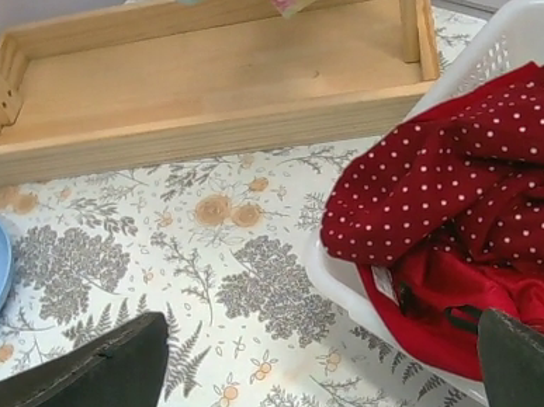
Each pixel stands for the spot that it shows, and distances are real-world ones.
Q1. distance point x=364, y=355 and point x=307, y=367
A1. That's roughly 5.0 centimetres.

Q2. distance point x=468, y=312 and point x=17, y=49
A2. That's roughly 72.9 centimetres.

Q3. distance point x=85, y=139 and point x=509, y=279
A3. That's roughly 47.2 centimetres.

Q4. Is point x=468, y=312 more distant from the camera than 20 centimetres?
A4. Yes.

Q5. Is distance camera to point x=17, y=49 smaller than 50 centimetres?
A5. No.

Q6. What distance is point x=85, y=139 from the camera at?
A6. About 62.9 centimetres.

